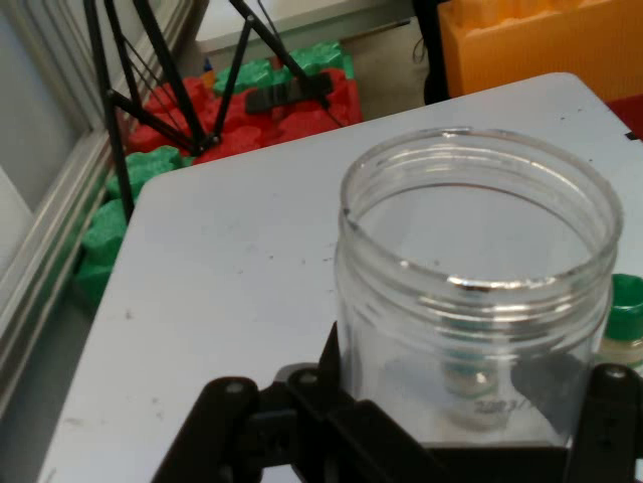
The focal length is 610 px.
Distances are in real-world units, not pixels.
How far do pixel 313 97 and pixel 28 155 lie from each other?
44.7cm

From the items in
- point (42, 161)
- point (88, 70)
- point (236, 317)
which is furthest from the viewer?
point (88, 70)

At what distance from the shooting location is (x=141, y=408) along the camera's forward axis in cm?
51.7

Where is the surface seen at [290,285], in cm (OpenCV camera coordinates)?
(-2.9, 4.2, 59.2)

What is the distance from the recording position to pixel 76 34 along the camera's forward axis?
1048 mm

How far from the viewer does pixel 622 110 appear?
884mm

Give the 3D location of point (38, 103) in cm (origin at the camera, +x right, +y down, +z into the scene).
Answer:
(-45.8, -22.6, 99.6)

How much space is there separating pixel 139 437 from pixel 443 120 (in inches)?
20.28

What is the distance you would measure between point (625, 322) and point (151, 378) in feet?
1.257

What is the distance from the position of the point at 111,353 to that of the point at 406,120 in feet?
1.517

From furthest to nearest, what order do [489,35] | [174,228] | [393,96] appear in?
[393,96]
[489,35]
[174,228]

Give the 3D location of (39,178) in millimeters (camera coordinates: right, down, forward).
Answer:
(-433, -98, 943)

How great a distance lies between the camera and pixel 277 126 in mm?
1011

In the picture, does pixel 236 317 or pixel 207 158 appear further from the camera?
pixel 207 158

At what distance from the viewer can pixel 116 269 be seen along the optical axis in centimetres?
69.0

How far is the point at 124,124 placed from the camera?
1.125 m

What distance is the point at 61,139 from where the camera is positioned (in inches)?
40.82

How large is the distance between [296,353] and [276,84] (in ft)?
2.251

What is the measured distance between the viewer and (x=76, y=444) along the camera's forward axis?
19.84 inches

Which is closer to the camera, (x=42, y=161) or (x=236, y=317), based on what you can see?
(x=236, y=317)

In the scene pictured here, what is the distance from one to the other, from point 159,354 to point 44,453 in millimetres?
384

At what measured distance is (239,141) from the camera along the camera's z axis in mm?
992
